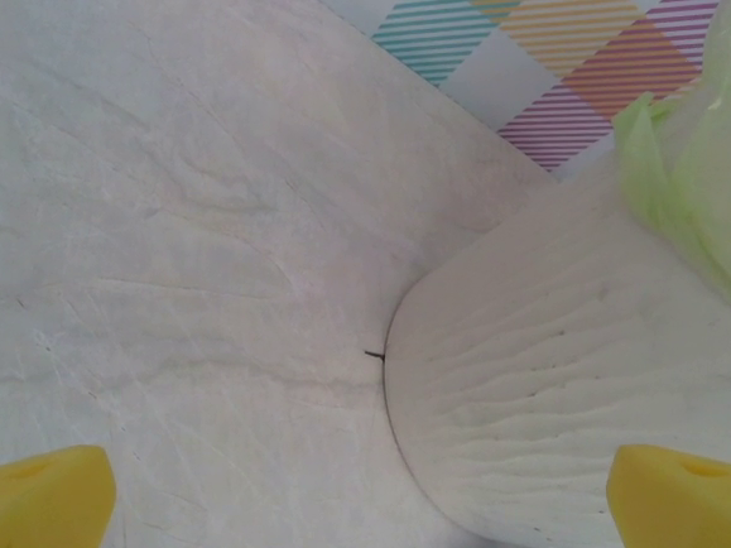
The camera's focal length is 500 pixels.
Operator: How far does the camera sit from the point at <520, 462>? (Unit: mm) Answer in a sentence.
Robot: In camera coordinates, the point at <520, 462> has a depth of 252 mm.
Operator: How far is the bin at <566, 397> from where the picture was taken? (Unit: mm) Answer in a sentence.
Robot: The bin at <566, 397> has a depth from the camera of 222 mm.
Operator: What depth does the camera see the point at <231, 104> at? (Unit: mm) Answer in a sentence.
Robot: The estimated depth of the point at <231, 104> from the camera is 368 mm.
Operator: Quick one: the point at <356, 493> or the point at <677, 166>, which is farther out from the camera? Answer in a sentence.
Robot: Of the point at <677, 166> and the point at <356, 493>, the one sitting further away is the point at <356, 493>.
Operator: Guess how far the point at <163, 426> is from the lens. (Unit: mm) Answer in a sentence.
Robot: The estimated depth of the point at <163, 426> from the camera is 265 mm.
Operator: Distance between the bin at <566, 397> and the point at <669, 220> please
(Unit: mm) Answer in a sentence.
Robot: The point at <669, 220> lies at a distance from the bin at <566, 397> of about 87 mm.
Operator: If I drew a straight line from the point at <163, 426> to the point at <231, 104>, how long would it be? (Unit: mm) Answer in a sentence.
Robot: The straight-line distance between the point at <163, 426> and the point at <231, 104> is 233 mm.
